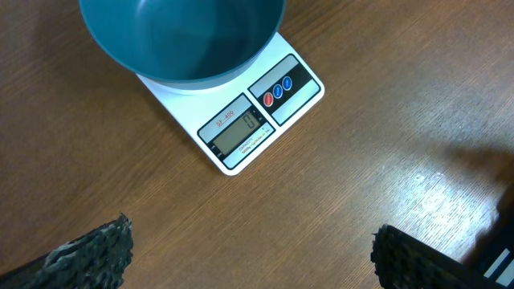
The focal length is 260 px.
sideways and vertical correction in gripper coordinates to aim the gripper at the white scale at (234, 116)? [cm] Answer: left by 2.5 centimeters, down by 2.5 centimeters
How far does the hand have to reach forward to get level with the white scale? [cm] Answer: around 19.9 centimeters
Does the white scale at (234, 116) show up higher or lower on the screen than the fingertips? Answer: higher
